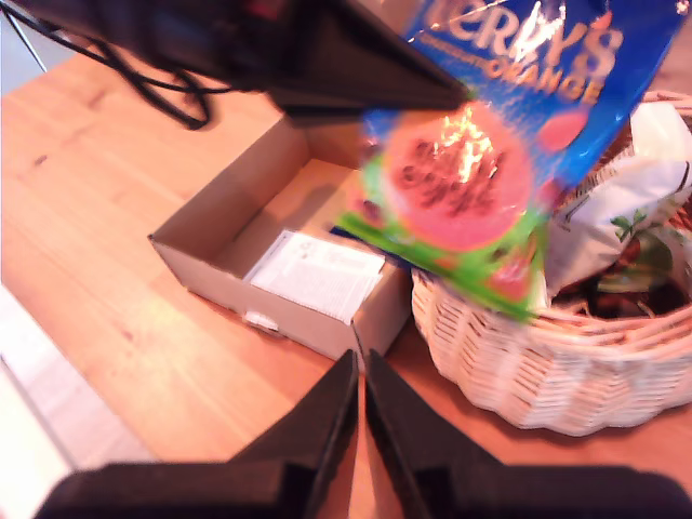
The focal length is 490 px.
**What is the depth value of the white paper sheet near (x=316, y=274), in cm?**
Maybe 42.0cm.

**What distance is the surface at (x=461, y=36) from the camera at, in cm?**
20.8cm or so.

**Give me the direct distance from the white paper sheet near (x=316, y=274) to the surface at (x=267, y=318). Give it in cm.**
I'd say 6.7cm.

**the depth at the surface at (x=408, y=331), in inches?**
I'd estimate 14.5in.

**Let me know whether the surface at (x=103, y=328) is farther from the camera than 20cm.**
yes

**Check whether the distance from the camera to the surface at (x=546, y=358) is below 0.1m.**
no

